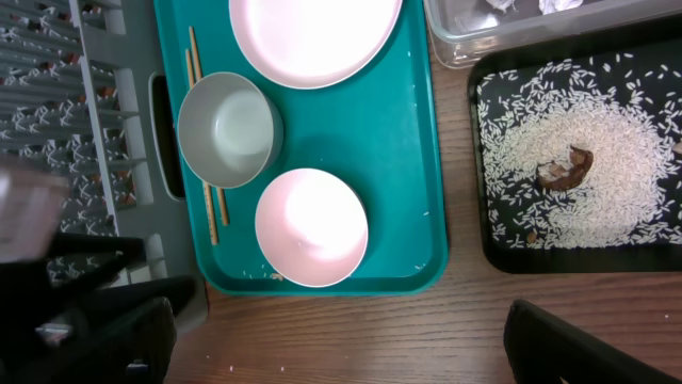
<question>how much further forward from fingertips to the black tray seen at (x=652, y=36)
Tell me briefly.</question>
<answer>226mm forward.</answer>
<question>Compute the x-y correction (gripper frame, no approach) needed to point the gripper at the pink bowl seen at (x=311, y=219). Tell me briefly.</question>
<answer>Shift 31mm to the left and 118mm down.</answer>
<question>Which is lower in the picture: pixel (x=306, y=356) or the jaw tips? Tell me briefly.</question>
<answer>Pixel (x=306, y=356) is lower in the picture.</answer>
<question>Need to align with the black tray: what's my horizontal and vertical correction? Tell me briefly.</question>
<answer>Translate 246mm to the right and 69mm up.</answer>
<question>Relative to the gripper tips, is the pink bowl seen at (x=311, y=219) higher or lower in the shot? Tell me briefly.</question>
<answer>In the shot, the pink bowl seen at (x=311, y=219) appears higher than the gripper tips.</answer>
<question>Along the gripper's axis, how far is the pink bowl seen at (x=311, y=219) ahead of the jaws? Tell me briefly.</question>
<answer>Around 267mm to go.</answer>
